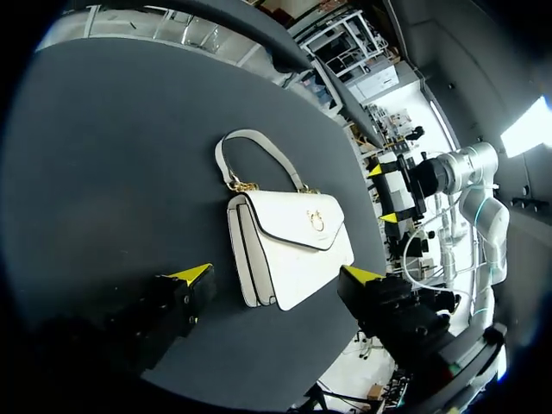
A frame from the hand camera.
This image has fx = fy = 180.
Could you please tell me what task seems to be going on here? A robot seems to be getting ready to grasp or move the item lying on the table.
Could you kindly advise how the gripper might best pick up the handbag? Gently, by its top handle.
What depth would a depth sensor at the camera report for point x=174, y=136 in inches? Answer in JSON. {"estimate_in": 7.6}
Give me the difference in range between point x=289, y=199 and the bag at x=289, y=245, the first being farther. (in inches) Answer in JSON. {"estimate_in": 1.2}
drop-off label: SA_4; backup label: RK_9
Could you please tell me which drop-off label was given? The drop-off label is SA_4.
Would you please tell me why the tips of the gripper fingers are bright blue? The tips of the gripper fingers are actually yellow, not blue.
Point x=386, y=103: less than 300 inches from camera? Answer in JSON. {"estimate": true}
